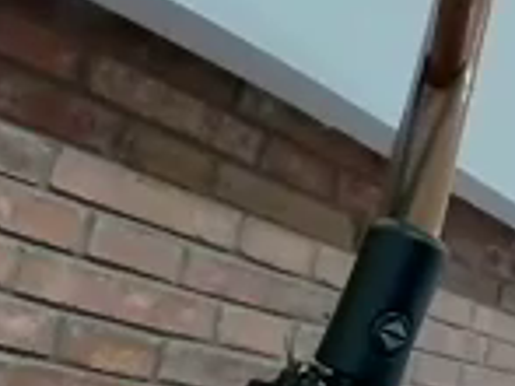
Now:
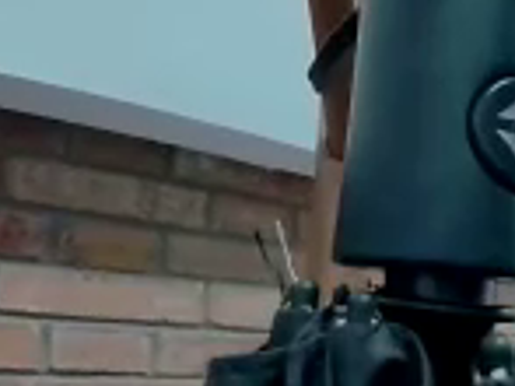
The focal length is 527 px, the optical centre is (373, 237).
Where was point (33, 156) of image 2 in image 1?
[117, 58]
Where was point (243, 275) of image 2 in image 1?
[279, 217]
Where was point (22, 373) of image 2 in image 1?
[60, 251]
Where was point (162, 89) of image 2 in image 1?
[255, 25]
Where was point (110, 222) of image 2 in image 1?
[172, 136]
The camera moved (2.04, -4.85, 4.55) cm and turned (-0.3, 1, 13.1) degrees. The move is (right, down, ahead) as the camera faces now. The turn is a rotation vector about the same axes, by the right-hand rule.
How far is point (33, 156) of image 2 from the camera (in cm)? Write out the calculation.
In image 1: (117, 58)
Lens distortion: too large to triangulate
Depth by eye ≈ 50.7 cm
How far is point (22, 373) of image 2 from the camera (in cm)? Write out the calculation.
In image 1: (60, 251)
Lens distortion: too large to triangulate
Depth by eye ≈ 47.4 cm
